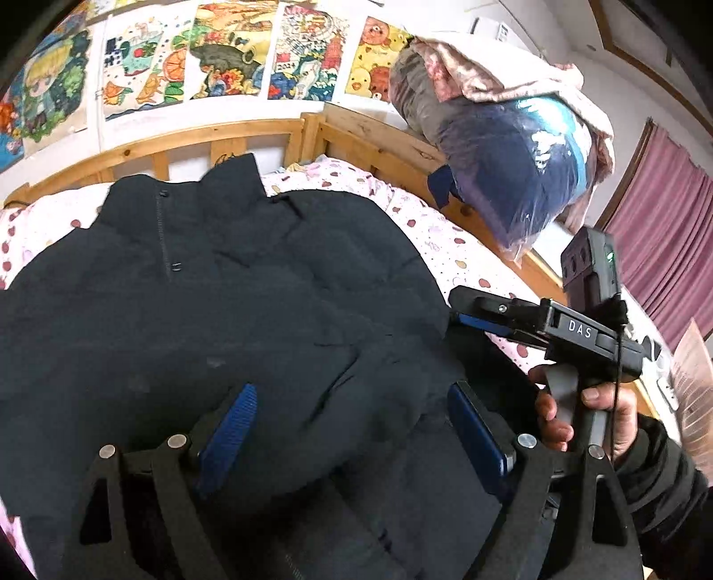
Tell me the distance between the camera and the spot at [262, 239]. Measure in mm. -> 273mm
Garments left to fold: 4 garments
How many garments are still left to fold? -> 4 garments
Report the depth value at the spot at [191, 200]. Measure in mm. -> 256mm
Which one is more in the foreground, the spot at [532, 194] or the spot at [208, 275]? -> the spot at [208, 275]
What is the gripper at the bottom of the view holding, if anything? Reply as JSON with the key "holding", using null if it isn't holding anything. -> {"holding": null}
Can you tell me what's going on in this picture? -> A black padded jacket is spread out on a wooden-framed bed, with a gripper in front of it and a hand holding another gripper device labelled DAS on the right, beneath colourful pictures on the wall.
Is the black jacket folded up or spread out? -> Spread out
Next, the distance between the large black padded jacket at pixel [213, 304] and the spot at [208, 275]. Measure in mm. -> 35mm
